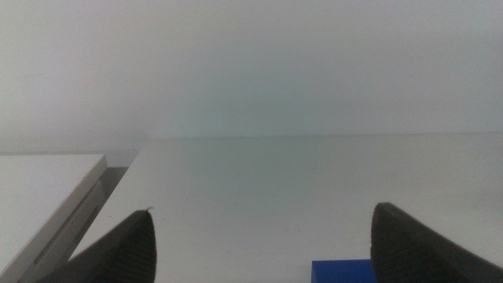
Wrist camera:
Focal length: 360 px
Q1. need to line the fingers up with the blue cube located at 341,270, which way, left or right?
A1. right

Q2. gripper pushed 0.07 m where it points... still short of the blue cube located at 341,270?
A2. yes

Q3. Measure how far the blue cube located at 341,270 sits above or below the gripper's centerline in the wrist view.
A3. down by 0.136 m

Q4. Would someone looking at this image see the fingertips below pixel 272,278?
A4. no

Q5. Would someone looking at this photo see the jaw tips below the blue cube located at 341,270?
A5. no

